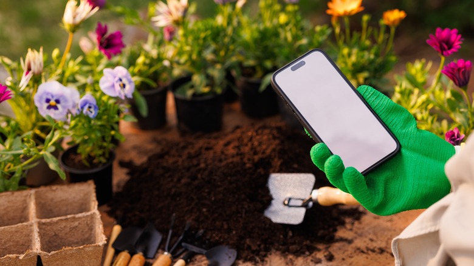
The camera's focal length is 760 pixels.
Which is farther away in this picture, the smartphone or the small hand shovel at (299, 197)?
small hand shovel
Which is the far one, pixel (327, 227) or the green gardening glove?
pixel (327, 227)
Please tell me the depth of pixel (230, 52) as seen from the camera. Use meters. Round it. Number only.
1.25
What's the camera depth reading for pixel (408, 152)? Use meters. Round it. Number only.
0.89
